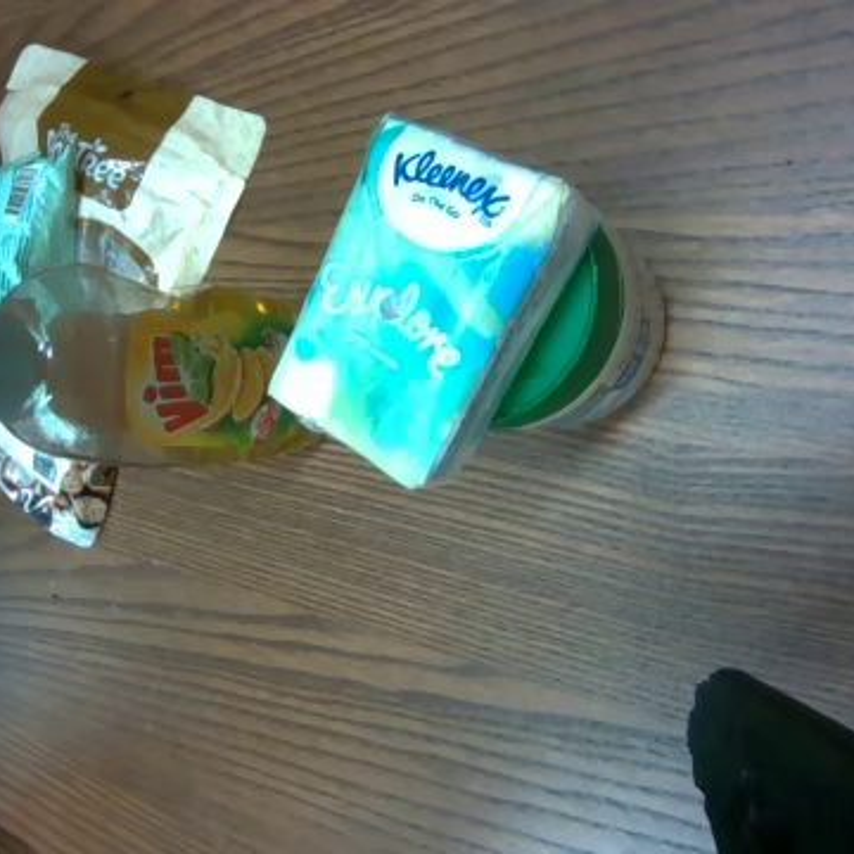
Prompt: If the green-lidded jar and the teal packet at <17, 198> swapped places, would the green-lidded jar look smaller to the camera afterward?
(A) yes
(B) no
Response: (A) yes

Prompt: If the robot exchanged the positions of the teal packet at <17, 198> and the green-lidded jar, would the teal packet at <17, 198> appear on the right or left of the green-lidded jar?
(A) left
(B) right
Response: (B) right

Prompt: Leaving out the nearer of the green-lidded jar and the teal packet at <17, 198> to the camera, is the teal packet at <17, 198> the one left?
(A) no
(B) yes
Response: (B) yes

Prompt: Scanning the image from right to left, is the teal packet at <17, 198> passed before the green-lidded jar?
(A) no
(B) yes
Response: (A) no

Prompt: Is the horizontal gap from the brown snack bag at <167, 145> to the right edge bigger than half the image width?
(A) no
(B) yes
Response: (B) yes

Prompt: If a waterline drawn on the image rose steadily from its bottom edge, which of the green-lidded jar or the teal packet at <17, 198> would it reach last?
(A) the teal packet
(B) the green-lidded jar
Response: (A) the teal packet

